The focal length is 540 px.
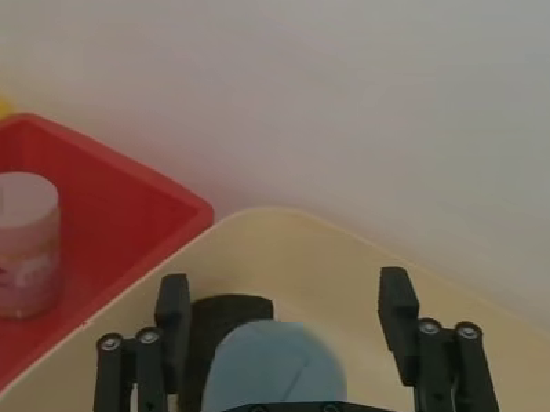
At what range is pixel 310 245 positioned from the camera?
0.359 meters

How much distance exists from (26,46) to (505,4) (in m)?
0.385

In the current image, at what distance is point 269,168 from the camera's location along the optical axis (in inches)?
15.75

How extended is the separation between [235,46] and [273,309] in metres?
0.180

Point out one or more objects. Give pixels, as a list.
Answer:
- lid (266, 371)

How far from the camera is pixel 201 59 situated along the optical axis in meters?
0.386

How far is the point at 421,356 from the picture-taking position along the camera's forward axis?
14.8 centimetres

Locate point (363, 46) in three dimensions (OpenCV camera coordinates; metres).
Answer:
(0.052, -0.095, 0.317)

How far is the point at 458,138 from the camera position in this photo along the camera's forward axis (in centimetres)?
31.3

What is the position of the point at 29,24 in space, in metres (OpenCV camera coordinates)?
(-0.209, -0.155, 0.444)

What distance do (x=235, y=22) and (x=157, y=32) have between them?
70 millimetres

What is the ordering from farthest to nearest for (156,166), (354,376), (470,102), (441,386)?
(156,166) → (354,376) → (470,102) → (441,386)

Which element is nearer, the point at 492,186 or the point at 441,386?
the point at 441,386

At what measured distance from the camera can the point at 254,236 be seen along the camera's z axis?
1.160ft

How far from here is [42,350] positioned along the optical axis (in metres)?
0.246

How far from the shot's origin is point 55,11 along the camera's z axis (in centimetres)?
42.7

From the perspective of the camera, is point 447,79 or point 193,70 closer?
point 447,79

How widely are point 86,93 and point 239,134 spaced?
0.149m
